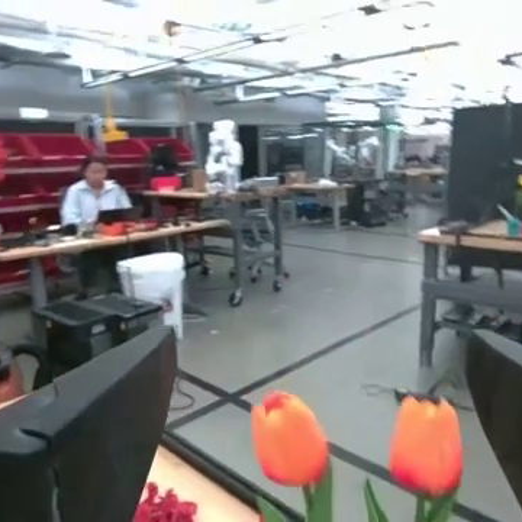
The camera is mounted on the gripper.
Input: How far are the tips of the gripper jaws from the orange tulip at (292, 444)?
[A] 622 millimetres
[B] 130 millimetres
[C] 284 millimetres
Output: B
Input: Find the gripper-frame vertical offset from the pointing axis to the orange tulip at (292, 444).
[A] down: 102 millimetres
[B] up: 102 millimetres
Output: A
